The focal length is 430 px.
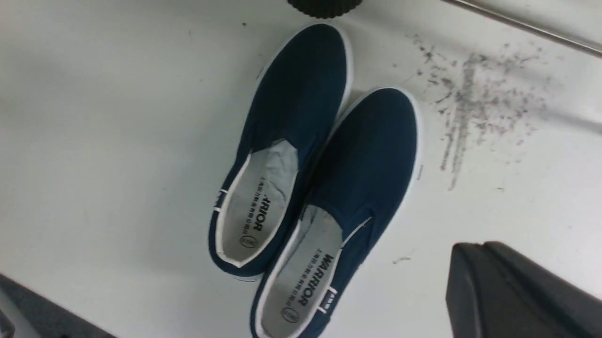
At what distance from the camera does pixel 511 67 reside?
0.446 meters

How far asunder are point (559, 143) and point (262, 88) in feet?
0.980

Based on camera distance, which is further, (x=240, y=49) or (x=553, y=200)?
(x=240, y=49)

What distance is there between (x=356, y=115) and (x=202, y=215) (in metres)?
0.183

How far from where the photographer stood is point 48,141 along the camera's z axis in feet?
1.519

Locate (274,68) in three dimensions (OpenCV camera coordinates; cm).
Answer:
(-2.6, -10.1, 41.2)

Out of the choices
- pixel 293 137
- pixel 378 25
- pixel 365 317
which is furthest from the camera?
pixel 378 25

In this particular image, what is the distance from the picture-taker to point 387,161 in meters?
0.389

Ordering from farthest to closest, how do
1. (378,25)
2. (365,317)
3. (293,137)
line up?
(378,25) → (365,317) → (293,137)

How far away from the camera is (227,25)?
47.9cm

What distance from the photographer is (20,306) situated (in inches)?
17.92

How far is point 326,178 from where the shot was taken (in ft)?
1.217

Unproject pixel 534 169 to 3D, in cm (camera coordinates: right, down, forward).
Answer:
(22.8, -0.4, 42.3)

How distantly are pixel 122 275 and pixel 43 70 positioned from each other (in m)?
0.253

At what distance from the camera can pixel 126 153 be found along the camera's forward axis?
0.454m

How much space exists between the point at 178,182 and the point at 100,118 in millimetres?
116

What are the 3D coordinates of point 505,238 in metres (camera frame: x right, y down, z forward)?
(0.194, 0.062, 0.410)

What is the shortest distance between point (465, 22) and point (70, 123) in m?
0.439

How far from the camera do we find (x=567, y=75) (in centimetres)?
44.1

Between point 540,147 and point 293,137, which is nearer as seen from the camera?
point 293,137

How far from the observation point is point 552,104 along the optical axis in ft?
1.428

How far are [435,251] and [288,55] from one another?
236 mm

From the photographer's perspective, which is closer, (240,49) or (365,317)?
(365,317)
